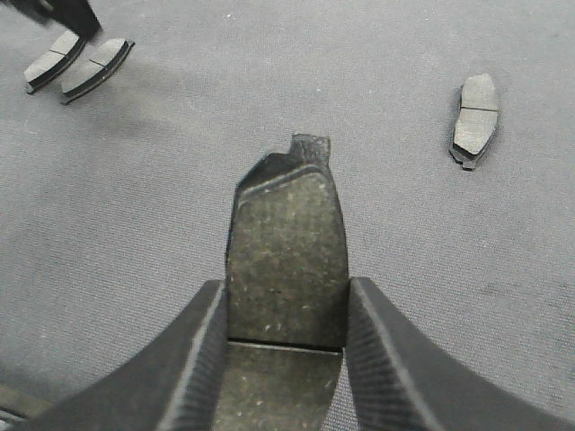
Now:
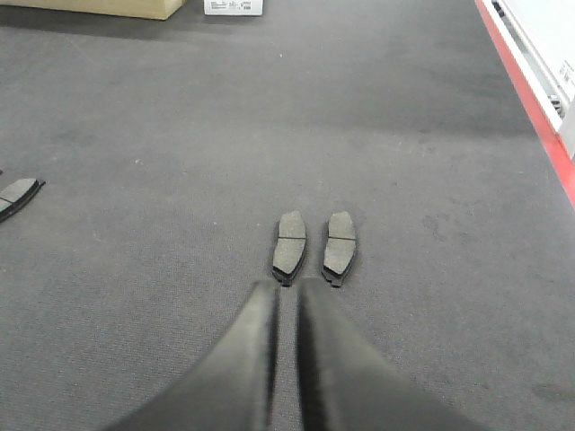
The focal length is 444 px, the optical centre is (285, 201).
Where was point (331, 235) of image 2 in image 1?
[464, 105]
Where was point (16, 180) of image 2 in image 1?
[106, 40]
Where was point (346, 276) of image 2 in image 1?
[482, 156]
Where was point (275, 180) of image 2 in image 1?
[392, 34]
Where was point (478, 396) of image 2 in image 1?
out of view
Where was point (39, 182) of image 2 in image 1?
[128, 43]
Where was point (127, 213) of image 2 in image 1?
[221, 77]
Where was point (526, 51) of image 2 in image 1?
out of view
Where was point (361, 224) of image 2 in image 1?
[505, 91]
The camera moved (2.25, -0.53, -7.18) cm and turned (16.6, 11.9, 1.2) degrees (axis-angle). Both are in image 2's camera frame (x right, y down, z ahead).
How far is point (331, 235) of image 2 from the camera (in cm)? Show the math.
Match in image 1: (464, 105)
Lens distortion: small
Corrected for the turn = (464, 105) rotated by (-16.6, -11.9, -1.2) degrees = (360, 235)
Shift in x = 360 - 331 = 29 px
Pixels from centre = 360 - 285 = 75 px
Depth = (focal length * move right - pixels from centre * move ahead) / shift = (444 * 2.25 - 75 * (-7.18)) / 29 = (999 - (-538.5)) / 29 = 1537.5 / 29 = 53.0 cm
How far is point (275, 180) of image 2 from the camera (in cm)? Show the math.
Match in image 1: (392, 34)
Lens distortion: small
Corrected for the turn = (392, 34) rotated by (-16.6, -11.9, -1.2) degrees = (292, 172)
Shift in x = 292 - 275 = 17 px
Pixels from centre = 292 - 285 = 7 px
Depth = (focal length * move right - pixels from centre * move ahead) / shift = (444 * 2.25 - 7 * (-7.18)) / 17 = (999 - (-50.26)) / 17 = 1049.26 / 17 = 61.7 cm
